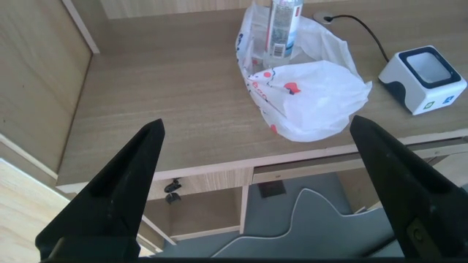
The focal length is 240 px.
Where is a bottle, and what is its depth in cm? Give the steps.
Position in the image: (276, 39)
Endpoints: (267, 31), (295, 36)
Apparent size = √((295 - 267)² + (36 - 31)²) = 28 px
Physical size ≈ 5.5 cm
Depth = focal length × physical size / apparent size = 240 × 5.5 / 28 = 47.1 cm
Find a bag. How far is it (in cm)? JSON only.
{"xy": [308, 92], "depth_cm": 34.3}
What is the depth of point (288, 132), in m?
0.398
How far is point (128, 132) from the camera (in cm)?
42.4
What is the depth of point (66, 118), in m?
0.422
